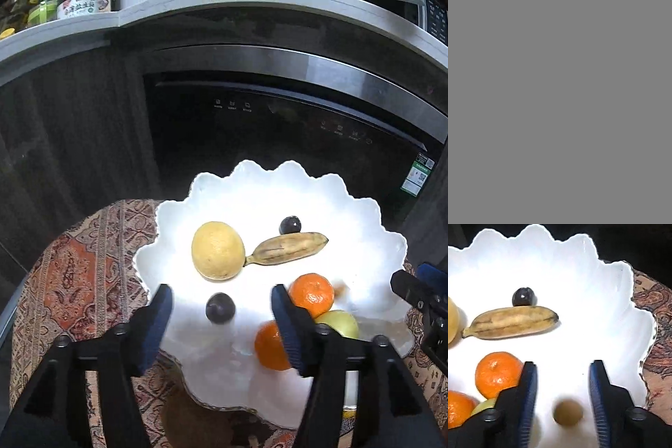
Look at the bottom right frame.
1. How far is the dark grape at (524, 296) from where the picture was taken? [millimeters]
255 mm.
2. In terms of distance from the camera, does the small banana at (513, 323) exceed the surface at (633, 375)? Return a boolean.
True
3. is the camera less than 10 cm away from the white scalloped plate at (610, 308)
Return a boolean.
False
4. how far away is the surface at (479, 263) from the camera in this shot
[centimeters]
27.7 cm.
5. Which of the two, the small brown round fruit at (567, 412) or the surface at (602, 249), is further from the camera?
The surface at (602, 249).
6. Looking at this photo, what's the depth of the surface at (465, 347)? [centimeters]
25.5 cm.
